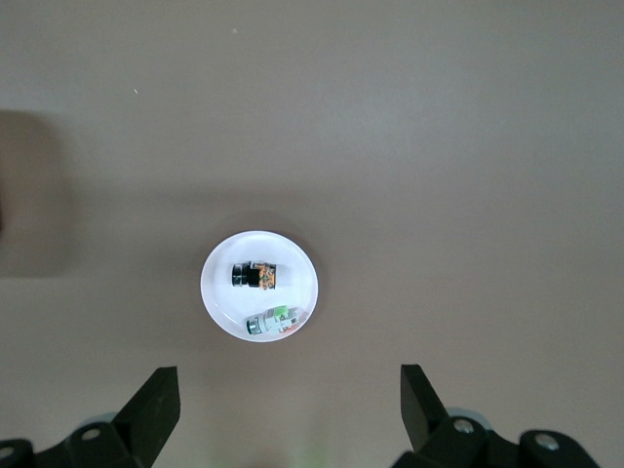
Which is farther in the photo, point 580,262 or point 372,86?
point 580,262

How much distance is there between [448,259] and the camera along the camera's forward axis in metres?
0.60

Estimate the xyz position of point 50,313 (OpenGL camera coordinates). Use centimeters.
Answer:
(-43.8, -12.9, -62.0)

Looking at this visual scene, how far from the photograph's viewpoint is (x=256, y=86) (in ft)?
1.78

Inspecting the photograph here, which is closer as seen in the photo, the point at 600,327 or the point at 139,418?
the point at 139,418

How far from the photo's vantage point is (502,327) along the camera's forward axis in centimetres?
62.1

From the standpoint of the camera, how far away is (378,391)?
649mm

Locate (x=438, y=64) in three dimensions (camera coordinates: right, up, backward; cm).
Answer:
(17.7, 24.3, -53.4)

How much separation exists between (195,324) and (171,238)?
149 millimetres

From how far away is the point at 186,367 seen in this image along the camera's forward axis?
641 millimetres

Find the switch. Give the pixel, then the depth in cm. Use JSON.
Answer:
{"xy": [254, 277], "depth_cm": 57.4}

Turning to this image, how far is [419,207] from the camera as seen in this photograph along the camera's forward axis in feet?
1.90

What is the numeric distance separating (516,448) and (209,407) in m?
0.65

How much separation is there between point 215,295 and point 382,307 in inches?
10.65

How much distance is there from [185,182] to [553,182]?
559 mm

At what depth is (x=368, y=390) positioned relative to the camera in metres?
0.65

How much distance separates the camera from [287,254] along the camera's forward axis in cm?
59.2
